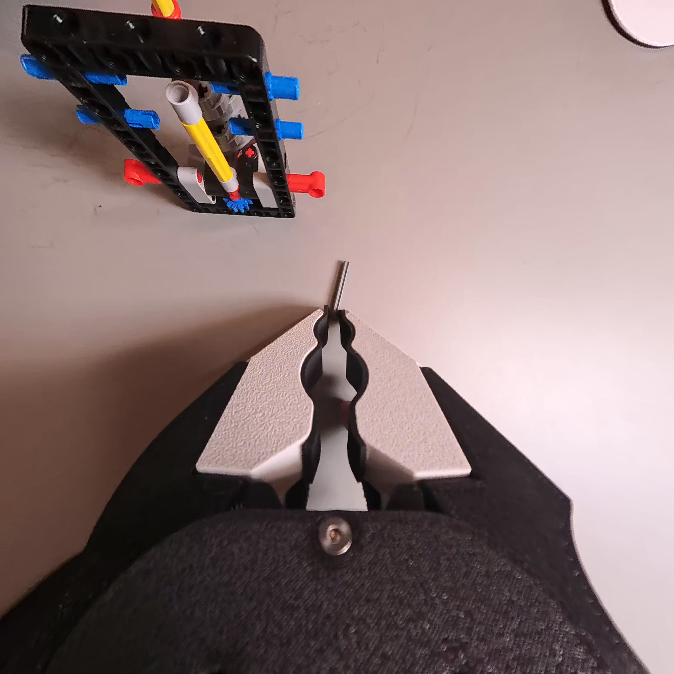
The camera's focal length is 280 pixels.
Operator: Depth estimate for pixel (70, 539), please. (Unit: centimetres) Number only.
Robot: 15
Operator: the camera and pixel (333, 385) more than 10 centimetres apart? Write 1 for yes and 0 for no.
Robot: 1
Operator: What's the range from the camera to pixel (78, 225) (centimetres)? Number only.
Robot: 15
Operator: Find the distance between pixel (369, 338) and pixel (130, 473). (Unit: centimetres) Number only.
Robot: 8
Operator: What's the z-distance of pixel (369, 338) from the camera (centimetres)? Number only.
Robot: 11
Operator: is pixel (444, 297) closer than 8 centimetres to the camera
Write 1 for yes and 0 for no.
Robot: 0
